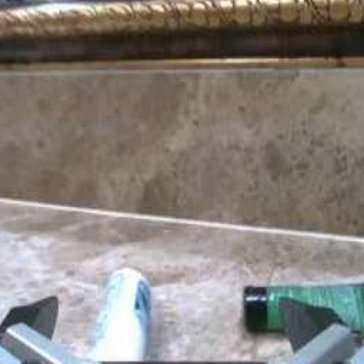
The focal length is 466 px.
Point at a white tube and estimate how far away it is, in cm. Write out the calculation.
Location: (125, 310)
Edge pixels: (101, 310), (151, 322)
Span in the image = sqrt((151 - 101)**2 + (322 - 310)**2) = 51 px
Physical span ~ 3.8 cm
Depth = focal length * physical span / span in the image = 466 * 3.8 / 51 = 34.7 cm
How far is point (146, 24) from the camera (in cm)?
44.1
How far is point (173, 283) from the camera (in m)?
0.419
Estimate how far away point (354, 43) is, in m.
0.394
